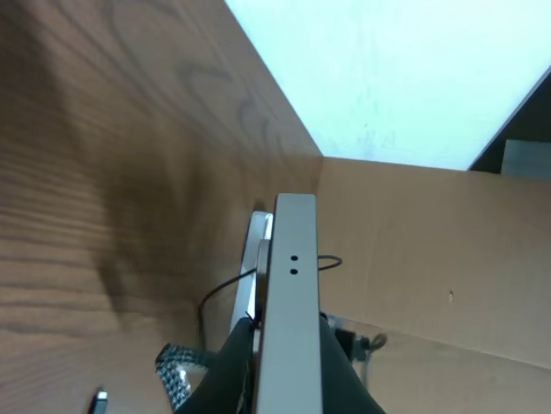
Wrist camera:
depth of the spot at [303, 67] Approx. 55.1 centimetres.
How far into the scene is the spot at [229, 369], counting from the camera? Approx. 6.7 centimetres.
camera to the spot at [114, 53] distance pls Approx. 27.7 centimetres.
Which of these two is further from the camera: the spot at [548, 36], the spot at [124, 266]? The spot at [548, 36].
Which of the spot at [443, 373] and the spot at [8, 52] is at the greater distance from the camera? The spot at [443, 373].
Determine the distance from the spot at [114, 53] to the spot at [8, 52]. Approx. 8.2 centimetres.
